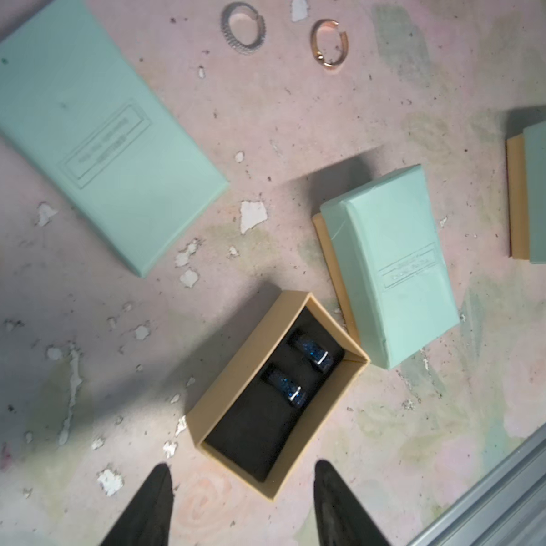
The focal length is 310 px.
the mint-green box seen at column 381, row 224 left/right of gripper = Right.
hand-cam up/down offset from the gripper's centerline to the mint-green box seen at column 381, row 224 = 52 mm up.
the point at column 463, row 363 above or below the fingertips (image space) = Above.
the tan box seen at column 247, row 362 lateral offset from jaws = 2 mm to the right.
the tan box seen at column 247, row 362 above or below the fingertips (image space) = Above.
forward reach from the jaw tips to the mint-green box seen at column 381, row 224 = 72 mm.
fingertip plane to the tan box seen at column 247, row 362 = 45 mm.
